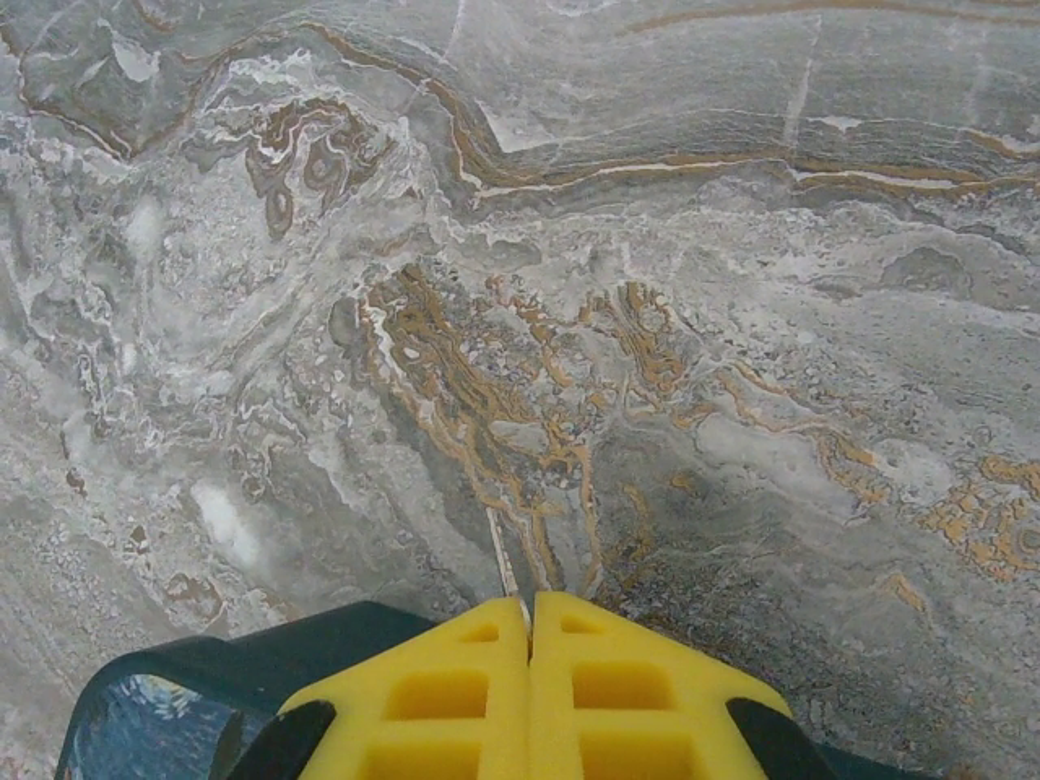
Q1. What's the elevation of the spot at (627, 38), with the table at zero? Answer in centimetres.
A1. It's 0.0 cm up.

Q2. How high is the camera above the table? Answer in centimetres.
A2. The camera is at 16.4 cm.

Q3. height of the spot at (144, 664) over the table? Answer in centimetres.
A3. It's 7.5 cm up.

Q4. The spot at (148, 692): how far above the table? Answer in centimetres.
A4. Its height is 7.6 cm.

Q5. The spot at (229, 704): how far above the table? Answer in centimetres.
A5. Its height is 7.6 cm.

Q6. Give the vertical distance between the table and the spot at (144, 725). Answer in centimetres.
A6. Its height is 7.7 cm.

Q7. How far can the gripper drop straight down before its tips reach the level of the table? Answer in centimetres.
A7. The tips are 7.0 cm up.

